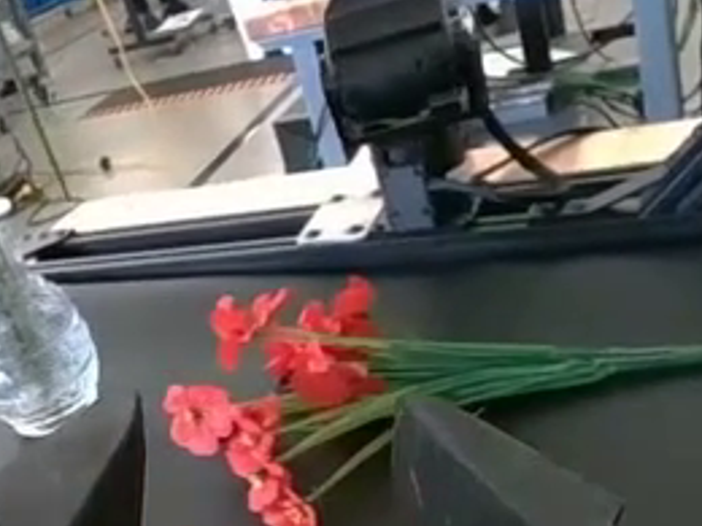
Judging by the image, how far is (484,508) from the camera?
0.082 metres

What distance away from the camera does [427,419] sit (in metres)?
0.097

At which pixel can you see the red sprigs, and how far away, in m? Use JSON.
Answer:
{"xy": [292, 376], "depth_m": 0.419}

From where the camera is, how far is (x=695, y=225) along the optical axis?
0.507 metres

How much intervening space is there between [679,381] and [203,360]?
0.254 m

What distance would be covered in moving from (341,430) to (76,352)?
0.177 meters

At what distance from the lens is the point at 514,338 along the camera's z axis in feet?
1.528

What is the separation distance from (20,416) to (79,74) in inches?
206.87

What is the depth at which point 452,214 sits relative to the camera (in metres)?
0.563

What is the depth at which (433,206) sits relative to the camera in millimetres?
559

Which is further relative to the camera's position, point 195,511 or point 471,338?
point 471,338

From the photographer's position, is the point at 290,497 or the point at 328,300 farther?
the point at 328,300

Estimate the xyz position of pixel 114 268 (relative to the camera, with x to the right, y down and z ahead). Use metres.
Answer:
(-0.180, 0.004, 0.650)

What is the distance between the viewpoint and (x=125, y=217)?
0.743m

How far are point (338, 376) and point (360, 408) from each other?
0.68 inches

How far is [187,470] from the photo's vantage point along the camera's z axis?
1.403ft

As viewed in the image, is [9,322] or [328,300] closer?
[9,322]

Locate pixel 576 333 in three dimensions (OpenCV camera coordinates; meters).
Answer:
(0.109, 0.035, 0.457)
